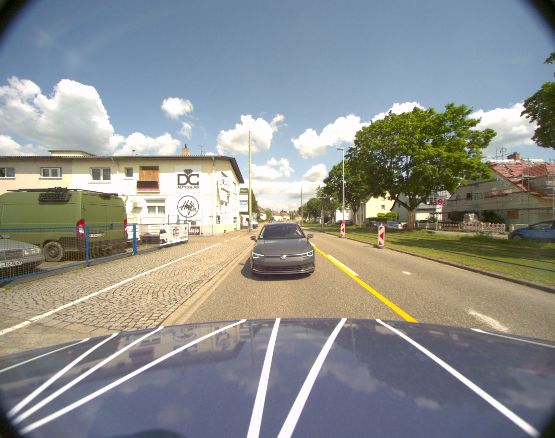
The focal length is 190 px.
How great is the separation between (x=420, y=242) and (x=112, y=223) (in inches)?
704

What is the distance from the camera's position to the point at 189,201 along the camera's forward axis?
17722 mm

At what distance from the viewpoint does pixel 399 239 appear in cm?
1598

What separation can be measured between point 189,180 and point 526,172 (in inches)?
1614

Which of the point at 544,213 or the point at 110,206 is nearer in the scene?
the point at 110,206

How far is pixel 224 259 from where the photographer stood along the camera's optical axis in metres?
8.17

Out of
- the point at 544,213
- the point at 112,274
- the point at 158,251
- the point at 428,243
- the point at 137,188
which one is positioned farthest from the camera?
the point at 544,213

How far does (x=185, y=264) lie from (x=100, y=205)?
13.5ft

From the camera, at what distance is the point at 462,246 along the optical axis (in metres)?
12.1

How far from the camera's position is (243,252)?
33.0 feet

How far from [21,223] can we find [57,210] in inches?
51.5

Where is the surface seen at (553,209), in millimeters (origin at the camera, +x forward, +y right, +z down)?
(20143, 28380, -1158)

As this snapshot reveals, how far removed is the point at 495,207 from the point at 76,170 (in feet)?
160

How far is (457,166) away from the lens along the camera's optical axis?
1836 centimetres

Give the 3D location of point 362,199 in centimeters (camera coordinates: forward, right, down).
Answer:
(3632, 1570, -412)

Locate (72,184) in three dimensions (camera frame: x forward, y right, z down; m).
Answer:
(17.92, -18.97, -3.42)

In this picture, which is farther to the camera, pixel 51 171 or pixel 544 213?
pixel 544 213

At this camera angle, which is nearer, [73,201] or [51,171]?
[73,201]

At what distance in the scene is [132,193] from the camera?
58.7 feet

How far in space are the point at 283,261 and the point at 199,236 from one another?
49.5ft

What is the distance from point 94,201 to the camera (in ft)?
23.9

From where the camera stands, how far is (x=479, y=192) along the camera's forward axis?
27410mm

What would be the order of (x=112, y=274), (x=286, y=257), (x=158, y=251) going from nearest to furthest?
(x=286, y=257) < (x=112, y=274) < (x=158, y=251)
